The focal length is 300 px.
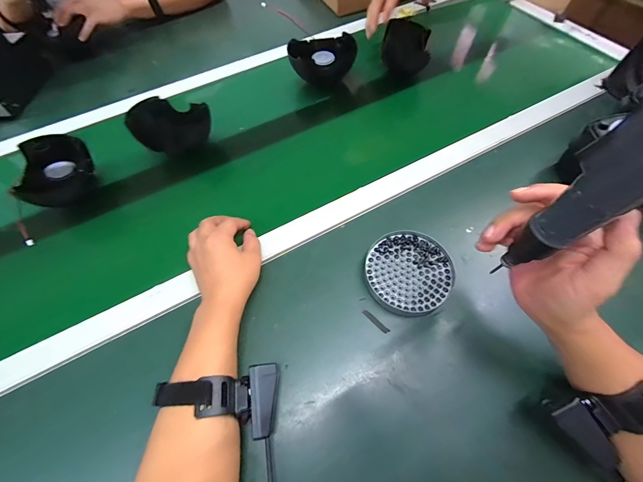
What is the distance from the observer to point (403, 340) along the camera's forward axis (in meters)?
0.364

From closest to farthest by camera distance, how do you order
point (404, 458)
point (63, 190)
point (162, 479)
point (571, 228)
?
point (571, 228) → point (162, 479) → point (404, 458) → point (63, 190)

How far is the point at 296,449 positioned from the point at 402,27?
2.402 feet

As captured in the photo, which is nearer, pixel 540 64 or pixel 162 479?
pixel 162 479

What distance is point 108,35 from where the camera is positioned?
0.819m

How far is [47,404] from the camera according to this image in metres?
0.361

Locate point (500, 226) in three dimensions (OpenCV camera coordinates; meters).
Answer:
(0.162, -0.013, 0.268)

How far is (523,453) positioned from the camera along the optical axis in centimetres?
30.6

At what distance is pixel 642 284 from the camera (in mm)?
389

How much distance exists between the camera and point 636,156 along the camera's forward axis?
156 mm

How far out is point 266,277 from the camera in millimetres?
397

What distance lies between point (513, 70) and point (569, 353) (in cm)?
116.7

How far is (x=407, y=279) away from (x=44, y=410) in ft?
1.556

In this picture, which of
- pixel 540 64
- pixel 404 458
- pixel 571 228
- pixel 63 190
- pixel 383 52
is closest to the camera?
pixel 571 228

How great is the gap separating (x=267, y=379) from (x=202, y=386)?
6.6 centimetres

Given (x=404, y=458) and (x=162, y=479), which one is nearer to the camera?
(x=162, y=479)

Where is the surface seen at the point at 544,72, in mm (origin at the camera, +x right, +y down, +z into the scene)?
(748, -565, 993)

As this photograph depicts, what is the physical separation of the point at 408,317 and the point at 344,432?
5.88 inches

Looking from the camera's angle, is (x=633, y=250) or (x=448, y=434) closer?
(x=633, y=250)

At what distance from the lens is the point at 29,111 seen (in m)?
0.612

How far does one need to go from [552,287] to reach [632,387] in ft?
0.357

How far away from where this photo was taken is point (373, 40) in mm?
621

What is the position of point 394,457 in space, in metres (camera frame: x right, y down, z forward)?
(0.080, 0.237, 0.325)
